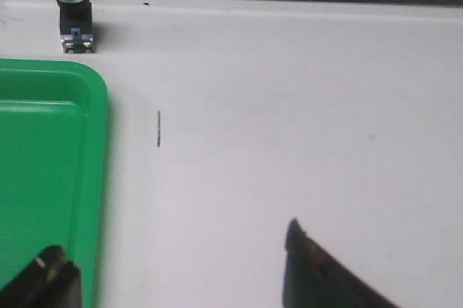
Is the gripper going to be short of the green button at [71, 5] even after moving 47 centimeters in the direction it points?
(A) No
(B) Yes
(A) No
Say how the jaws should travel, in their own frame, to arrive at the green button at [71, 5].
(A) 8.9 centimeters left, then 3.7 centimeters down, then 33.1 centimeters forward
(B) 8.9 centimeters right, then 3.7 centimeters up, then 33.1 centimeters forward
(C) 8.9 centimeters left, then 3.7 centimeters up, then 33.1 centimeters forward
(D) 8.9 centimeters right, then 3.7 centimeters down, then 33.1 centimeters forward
(C) 8.9 centimeters left, then 3.7 centimeters up, then 33.1 centimeters forward
